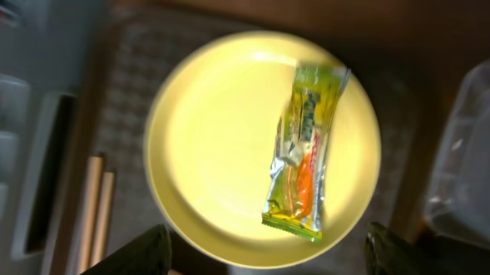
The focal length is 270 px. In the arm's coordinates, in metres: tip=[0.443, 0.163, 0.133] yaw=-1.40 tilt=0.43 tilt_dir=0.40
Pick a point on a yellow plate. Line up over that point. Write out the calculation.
Yellow plate: pixel (225, 94)
Where the gripper would land: (278, 190)
Gap right in the picture ~ -0.045 m
Gap up in the picture ~ 0.079 m
Picture right, in the arm's axes = (cos(yaw), sin(yaw)) = (cos(-1.40), sin(-1.40)) = (0.170, -0.985)
Picture up, in the arm's axes = (-sin(yaw), cos(yaw)) = (0.985, 0.170)
Move = gap right * picture right + gap up * picture up = -0.045 * (0.170, -0.985) + 0.079 * (0.985, 0.170) = (0.070, 0.058) m
New position = tip + move = (0.443, 0.163) + (0.070, 0.058) = (0.513, 0.221) m
Distance to move = sqrt(0.070**2 + 0.058**2) = 0.091 m
Lined up to begin with (within 0.02 m)? 0.091 >= 0.02, so no
